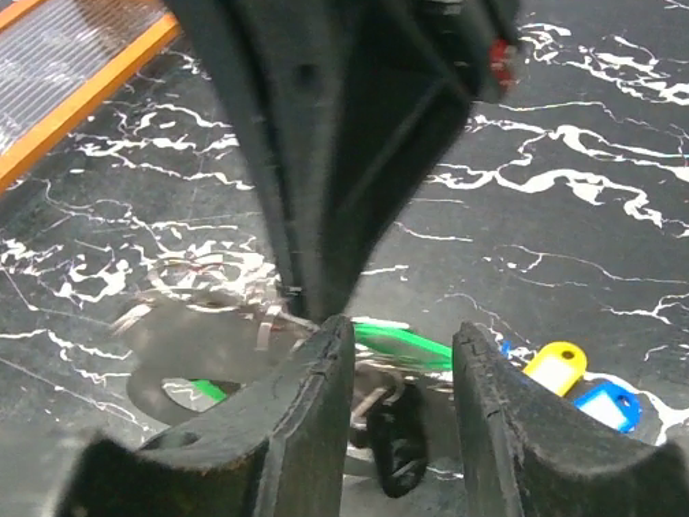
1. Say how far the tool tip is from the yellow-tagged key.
14.0 cm
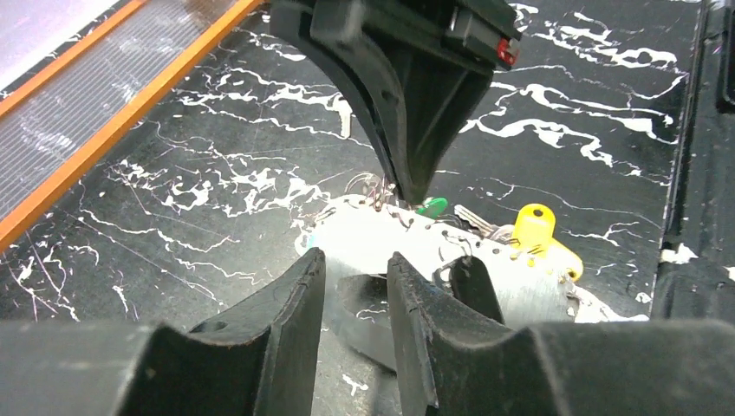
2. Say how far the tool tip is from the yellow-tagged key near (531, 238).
12.6 cm
